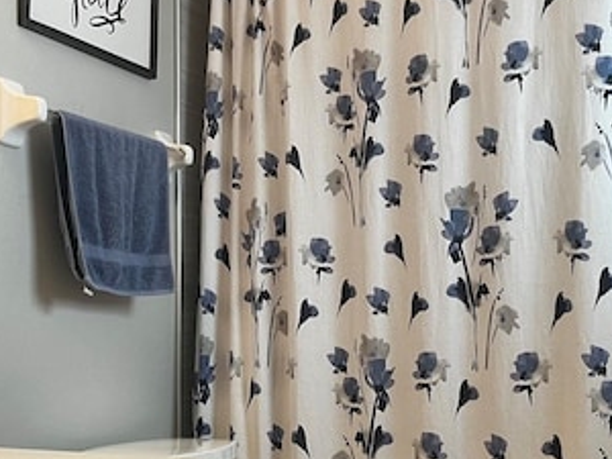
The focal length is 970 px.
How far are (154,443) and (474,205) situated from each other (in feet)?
2.86

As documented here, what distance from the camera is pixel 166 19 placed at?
7.95ft

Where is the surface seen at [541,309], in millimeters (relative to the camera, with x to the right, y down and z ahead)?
(492, 169, 2051)

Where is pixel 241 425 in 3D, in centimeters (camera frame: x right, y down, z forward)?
(-15, 47, 228)

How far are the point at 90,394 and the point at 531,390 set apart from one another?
0.93m

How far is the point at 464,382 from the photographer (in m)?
2.10

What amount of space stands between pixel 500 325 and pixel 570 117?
46cm

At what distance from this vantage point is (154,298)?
2.28 m

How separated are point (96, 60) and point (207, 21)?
551 mm

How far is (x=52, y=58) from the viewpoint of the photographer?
77.9 inches

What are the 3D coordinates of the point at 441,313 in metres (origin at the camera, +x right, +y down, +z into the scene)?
(0.30, 0.18, 2.13)

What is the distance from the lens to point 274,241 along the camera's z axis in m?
2.34

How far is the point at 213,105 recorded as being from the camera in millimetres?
2433

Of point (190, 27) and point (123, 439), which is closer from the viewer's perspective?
point (123, 439)

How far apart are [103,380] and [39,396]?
8.8 inches

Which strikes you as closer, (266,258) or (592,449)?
(592,449)

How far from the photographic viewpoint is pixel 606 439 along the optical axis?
76.7 inches

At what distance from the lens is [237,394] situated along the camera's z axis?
229cm

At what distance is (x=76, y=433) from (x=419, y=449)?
75cm

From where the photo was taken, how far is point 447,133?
2176mm

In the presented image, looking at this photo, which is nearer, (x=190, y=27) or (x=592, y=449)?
(x=592, y=449)
